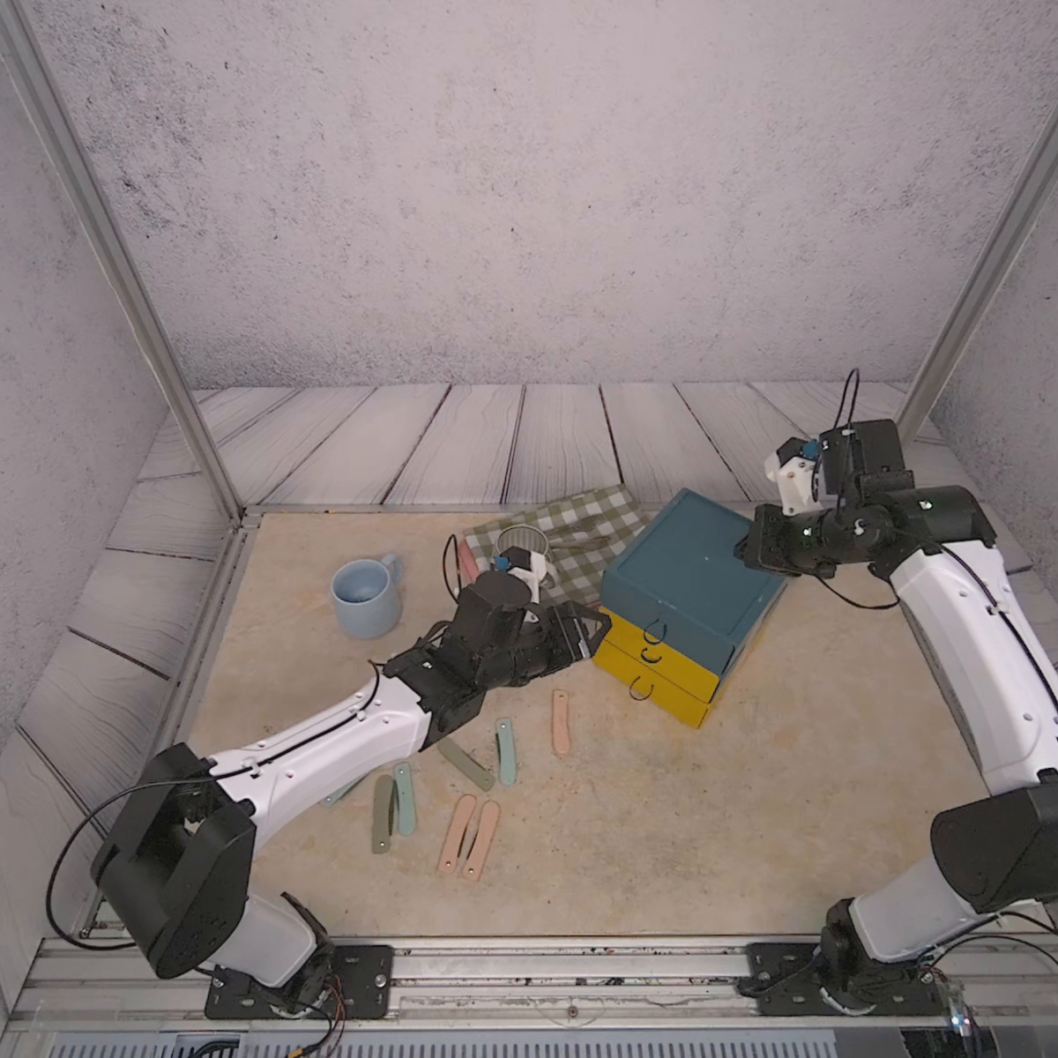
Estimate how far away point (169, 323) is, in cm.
99.0
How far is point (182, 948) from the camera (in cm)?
42.8
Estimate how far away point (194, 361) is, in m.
1.041
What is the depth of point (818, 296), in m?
0.972
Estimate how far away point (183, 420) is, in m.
1.080
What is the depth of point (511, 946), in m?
0.778
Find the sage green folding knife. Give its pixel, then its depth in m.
(385, 787), 0.892 m
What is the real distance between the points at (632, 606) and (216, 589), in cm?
75.5
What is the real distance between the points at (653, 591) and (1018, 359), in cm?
59.4
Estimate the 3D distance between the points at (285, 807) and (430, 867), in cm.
42.2
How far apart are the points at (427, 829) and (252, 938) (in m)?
0.331
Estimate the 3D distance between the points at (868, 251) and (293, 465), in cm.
96.3
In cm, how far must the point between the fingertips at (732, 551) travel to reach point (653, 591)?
10.5
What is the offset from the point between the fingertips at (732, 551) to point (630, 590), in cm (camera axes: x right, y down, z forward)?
-11.3, 4.8, 4.1
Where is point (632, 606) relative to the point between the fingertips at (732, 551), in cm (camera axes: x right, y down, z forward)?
-11.2, 6.7, 3.4
